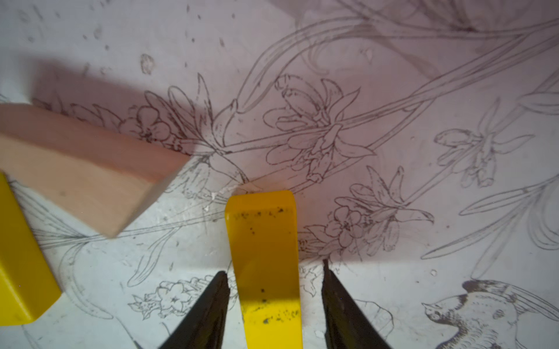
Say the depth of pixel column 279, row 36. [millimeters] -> about 76 millimetres
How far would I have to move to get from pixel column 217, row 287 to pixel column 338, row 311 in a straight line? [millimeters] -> about 49 millimetres
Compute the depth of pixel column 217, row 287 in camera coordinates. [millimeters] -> about 83 millimetres
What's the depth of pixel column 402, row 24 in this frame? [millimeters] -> about 77 millimetres
